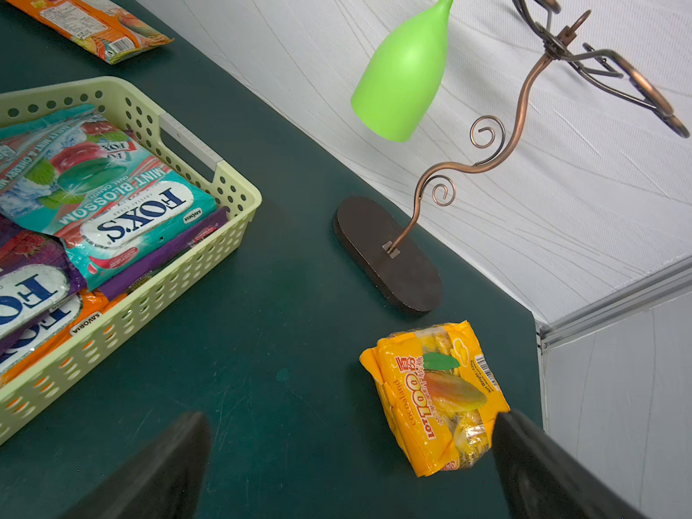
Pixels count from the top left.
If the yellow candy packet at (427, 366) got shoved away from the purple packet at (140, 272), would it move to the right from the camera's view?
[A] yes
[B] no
A

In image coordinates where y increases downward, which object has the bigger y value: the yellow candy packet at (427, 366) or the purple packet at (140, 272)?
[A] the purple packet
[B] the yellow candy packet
B

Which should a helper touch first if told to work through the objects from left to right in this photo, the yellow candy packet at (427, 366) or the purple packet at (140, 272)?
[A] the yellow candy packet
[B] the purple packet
B

